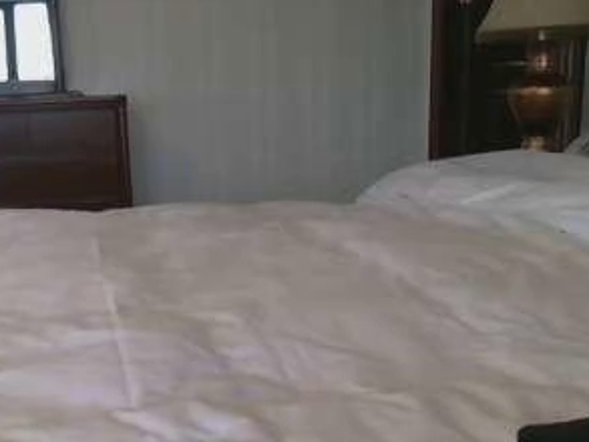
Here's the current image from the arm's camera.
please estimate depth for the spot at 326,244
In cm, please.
128.7
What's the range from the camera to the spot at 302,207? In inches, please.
69.7
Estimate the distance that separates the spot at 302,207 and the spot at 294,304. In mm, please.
856
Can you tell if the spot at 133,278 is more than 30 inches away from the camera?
yep
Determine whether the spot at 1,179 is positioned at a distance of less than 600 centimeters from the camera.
yep
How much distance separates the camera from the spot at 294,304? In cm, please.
92.2
